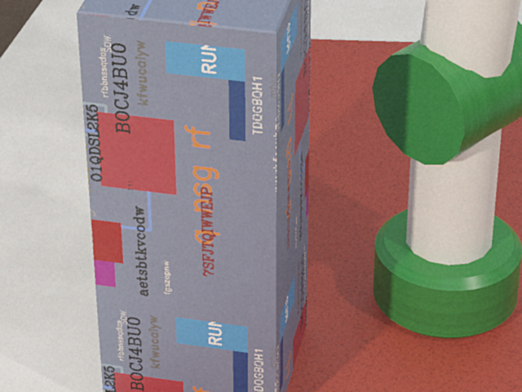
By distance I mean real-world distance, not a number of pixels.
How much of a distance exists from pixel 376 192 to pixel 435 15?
0.629 feet

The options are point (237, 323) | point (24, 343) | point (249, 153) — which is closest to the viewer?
point (249, 153)

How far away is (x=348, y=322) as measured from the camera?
0.848m

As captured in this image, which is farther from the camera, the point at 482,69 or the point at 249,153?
the point at 482,69

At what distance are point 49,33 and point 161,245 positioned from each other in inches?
14.35

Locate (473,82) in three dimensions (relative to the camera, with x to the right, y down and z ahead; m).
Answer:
(0.090, -0.048, 0.766)

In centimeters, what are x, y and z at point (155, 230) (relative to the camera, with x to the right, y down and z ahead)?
(-4.3, 1.4, 74.3)

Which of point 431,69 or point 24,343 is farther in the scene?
point 24,343

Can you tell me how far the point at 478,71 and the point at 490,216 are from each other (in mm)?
84

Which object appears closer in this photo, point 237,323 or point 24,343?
point 237,323

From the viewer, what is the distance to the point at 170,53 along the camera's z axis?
69.3 centimetres

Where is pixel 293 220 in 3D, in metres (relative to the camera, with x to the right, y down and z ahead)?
(0.014, 0.011, 0.770)

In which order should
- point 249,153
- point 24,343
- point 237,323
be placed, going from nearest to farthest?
point 249,153 → point 237,323 → point 24,343

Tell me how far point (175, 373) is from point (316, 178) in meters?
0.196

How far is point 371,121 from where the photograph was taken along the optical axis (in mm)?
994

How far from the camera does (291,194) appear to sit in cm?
75.7

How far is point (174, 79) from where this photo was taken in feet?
2.294

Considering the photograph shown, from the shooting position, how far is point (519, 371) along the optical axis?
2.688 ft

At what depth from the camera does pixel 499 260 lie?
830 mm

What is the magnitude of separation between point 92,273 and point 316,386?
139 millimetres

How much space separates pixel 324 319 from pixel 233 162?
0.158 meters

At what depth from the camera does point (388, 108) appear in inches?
31.21

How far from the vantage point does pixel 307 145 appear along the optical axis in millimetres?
785
